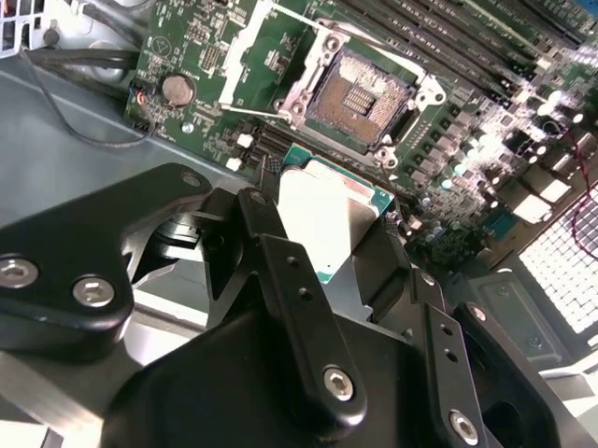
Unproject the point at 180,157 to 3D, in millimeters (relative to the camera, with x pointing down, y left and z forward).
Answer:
(-47, 86, 272)

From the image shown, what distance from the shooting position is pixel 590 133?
255 millimetres

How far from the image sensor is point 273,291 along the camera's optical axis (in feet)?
0.262

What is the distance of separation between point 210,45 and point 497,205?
0.248 meters

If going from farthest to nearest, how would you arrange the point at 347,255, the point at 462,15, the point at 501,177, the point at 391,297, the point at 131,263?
the point at 501,177, the point at 462,15, the point at 347,255, the point at 391,297, the point at 131,263

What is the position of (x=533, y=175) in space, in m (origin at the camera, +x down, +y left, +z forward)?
(-0.034, -0.177, 0.274)

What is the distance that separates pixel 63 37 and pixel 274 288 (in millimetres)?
269

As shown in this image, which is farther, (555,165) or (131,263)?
(555,165)

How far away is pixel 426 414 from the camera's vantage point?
0.071m

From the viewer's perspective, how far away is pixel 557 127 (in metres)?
0.246

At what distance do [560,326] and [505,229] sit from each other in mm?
92

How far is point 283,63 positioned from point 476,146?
0.495 ft

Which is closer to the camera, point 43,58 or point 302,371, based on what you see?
point 302,371

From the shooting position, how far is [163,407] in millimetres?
56

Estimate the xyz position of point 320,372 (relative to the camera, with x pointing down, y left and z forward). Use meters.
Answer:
(0.027, -0.004, 0.065)

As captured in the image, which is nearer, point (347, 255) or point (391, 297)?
point (391, 297)

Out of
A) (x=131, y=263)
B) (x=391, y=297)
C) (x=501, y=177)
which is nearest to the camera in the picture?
(x=131, y=263)

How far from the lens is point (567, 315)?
0.231 metres

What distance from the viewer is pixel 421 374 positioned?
0.082 m

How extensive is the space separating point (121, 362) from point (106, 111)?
0.247 metres

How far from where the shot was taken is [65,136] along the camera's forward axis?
0.743 ft

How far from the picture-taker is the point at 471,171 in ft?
0.934

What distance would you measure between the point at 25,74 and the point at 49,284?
10.06 inches
